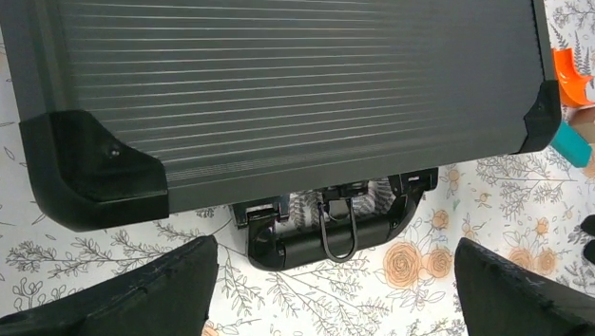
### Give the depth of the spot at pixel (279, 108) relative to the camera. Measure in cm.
20.8 cm.

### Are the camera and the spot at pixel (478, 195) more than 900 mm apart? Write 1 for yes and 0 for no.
0

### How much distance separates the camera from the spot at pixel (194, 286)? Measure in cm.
12.8 cm.

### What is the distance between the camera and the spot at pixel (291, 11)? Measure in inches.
8.5 in.

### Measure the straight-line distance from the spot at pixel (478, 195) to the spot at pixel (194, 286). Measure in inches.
12.8 in.

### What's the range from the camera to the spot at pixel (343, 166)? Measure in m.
0.221 m.

